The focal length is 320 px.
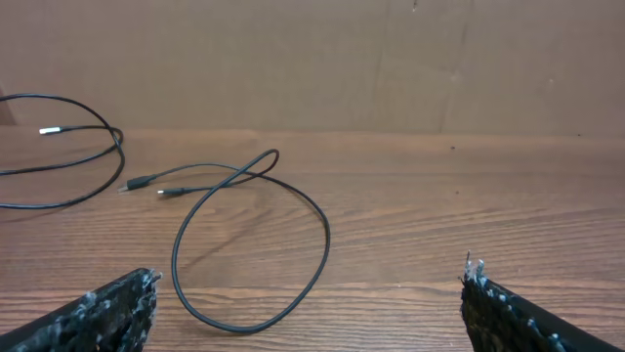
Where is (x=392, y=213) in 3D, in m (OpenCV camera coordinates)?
(0.101, 0.047, 0.406)

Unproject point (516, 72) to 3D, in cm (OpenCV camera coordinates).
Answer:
(38.6, -19.8, 59.7)

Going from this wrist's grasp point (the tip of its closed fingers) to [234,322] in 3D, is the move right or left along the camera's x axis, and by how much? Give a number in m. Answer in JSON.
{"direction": "left", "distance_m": 0.066}

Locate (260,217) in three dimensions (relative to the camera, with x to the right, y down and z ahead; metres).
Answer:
(-0.065, 0.050, 0.389)

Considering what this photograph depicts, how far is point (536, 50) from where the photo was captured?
0.58 metres

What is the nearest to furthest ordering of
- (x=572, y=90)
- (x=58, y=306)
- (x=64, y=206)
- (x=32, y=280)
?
(x=58, y=306), (x=32, y=280), (x=64, y=206), (x=572, y=90)

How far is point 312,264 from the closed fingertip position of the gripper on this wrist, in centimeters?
23.8

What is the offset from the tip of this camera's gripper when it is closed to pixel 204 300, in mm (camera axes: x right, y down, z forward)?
(-97, 78, 190)

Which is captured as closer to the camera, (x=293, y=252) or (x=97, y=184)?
(x=293, y=252)

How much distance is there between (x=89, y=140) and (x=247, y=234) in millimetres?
383

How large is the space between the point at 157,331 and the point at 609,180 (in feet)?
2.17

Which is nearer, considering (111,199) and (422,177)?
(111,199)

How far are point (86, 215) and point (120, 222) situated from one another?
4.7 centimetres

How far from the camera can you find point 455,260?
0.34 meters

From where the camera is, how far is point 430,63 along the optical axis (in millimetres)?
578

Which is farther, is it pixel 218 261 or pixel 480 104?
pixel 480 104

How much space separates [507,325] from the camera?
7.5 centimetres

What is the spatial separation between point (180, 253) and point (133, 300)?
0.27 m

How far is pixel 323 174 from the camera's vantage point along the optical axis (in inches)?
18.99

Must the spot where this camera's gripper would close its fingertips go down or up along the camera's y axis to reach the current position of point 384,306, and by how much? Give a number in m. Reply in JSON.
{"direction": "down", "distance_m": 0.084}

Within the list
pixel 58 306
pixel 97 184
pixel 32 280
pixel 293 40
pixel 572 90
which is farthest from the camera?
pixel 572 90

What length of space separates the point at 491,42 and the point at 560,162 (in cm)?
24.5

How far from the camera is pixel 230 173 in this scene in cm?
47.1

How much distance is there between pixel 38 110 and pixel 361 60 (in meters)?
0.60

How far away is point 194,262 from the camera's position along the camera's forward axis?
0.32 metres

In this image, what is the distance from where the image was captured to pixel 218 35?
1.743 feet

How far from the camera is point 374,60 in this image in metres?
0.57
